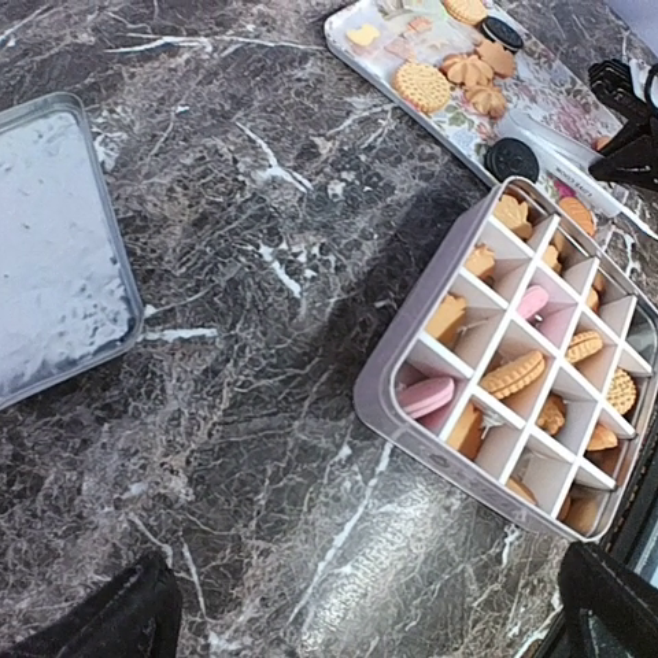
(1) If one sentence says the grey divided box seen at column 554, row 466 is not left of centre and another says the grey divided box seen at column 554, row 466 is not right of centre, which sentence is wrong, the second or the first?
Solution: the second
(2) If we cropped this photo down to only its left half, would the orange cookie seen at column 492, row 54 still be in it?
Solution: no
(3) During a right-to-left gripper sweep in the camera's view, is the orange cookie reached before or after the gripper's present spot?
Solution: before
